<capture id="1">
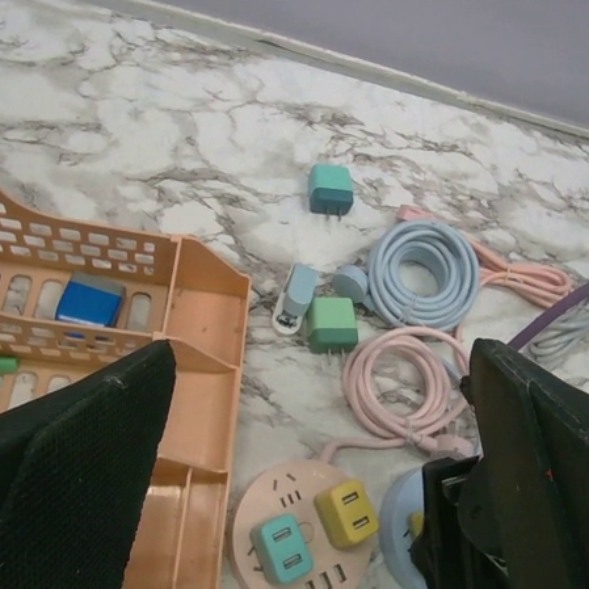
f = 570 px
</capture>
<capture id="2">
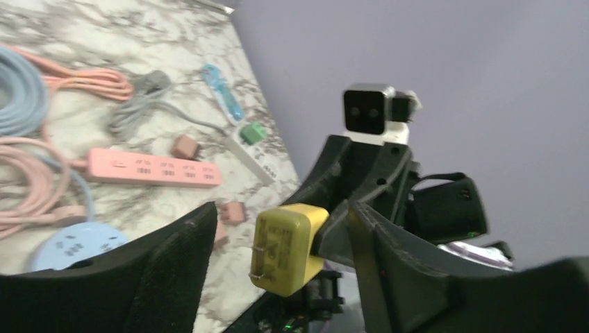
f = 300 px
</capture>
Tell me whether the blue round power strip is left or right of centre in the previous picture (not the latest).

right

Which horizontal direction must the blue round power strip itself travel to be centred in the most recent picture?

right

